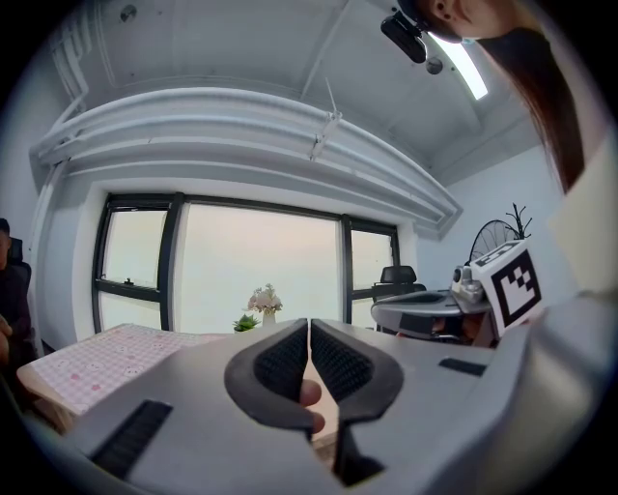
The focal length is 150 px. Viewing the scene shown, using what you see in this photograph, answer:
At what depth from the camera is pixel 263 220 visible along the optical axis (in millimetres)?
1386

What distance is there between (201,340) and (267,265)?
822 mm

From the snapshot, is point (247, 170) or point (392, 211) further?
point (392, 211)

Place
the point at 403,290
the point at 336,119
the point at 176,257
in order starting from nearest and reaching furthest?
the point at 336,119
the point at 176,257
the point at 403,290

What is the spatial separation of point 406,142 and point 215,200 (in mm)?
3119

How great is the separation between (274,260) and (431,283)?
225.9 centimetres

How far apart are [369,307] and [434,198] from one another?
1.684 meters

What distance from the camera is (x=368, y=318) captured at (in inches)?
62.09

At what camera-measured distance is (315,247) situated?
154.3cm

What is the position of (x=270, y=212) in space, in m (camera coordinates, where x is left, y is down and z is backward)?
(0.385, -0.347, -1.421)

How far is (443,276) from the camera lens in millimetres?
1972

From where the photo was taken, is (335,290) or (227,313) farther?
(335,290)

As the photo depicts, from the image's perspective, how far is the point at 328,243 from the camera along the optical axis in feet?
5.288

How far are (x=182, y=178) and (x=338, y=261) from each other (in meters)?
1.638

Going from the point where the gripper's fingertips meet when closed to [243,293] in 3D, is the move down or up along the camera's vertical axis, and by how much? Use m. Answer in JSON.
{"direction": "down", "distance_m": 0.362}

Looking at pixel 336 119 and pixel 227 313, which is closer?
pixel 336 119

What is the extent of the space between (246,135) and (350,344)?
115.9 centimetres

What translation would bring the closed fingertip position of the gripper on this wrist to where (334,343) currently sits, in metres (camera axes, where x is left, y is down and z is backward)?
(-0.007, 0.005, 0.033)

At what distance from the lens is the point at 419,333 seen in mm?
122

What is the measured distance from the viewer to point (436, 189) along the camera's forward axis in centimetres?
131.2

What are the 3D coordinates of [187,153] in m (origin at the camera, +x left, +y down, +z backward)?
(0.978, -0.754, -0.853)

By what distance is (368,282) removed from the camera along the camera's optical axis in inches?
66.15

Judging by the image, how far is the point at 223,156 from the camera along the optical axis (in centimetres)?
96.9

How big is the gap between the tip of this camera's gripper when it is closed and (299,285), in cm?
133.8

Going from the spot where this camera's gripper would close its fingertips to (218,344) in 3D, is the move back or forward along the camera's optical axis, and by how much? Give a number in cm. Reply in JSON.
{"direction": "back", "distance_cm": 5.0}

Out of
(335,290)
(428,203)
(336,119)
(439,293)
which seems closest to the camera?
(439,293)

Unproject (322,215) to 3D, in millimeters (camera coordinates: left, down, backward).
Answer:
(-142, -348, -1582)
